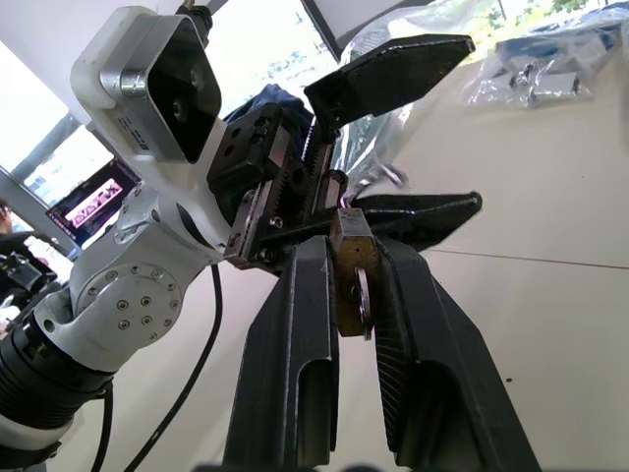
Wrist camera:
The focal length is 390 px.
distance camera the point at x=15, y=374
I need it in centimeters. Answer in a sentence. Measured from the camera, the point at x=15, y=374 is 19.0 cm away.
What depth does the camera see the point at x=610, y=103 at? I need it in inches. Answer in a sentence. In camera coordinates, the point at x=610, y=103 has a depth of 13.2 in.
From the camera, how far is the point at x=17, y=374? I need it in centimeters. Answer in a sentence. The camera sees the point at x=17, y=374 at a depth of 19.0 cm.
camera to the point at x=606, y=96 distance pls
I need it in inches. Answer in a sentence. In camera coordinates, the point at x=606, y=96 has a depth of 13.5 in.
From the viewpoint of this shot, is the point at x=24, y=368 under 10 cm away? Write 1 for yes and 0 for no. 0
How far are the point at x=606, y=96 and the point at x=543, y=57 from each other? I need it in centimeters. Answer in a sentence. Between the point at x=606, y=96 and the point at x=543, y=57, the distance is 8.0 cm.
